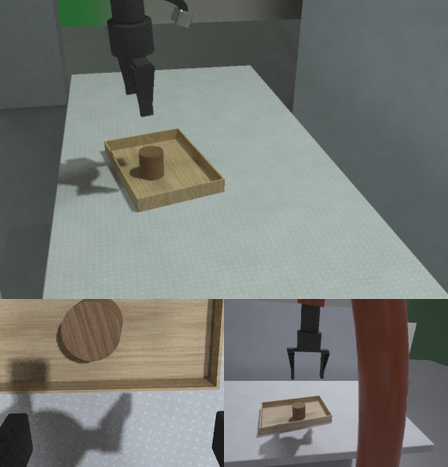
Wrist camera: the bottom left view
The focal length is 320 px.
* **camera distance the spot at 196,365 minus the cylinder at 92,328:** 56mm.
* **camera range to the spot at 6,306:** 288mm.
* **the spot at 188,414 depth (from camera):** 317mm.
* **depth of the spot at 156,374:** 301mm.
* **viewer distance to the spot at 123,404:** 318mm.
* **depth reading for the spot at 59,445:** 340mm.
